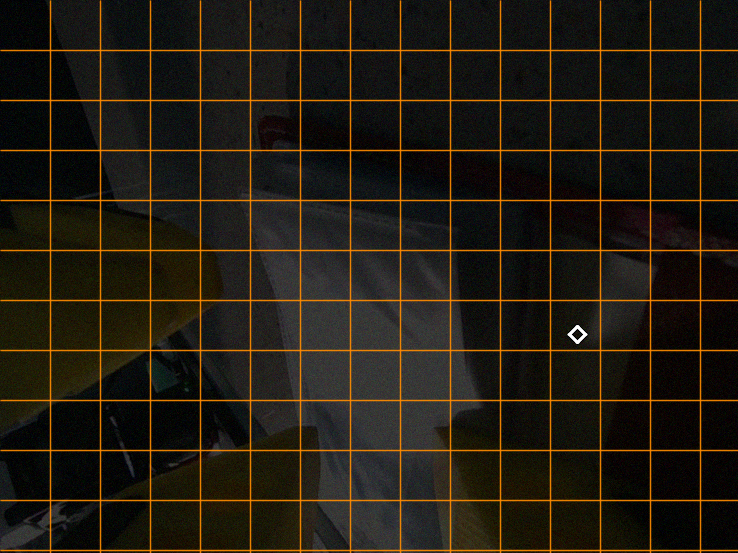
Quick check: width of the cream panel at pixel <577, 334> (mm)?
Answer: Around 15mm, I'd say.
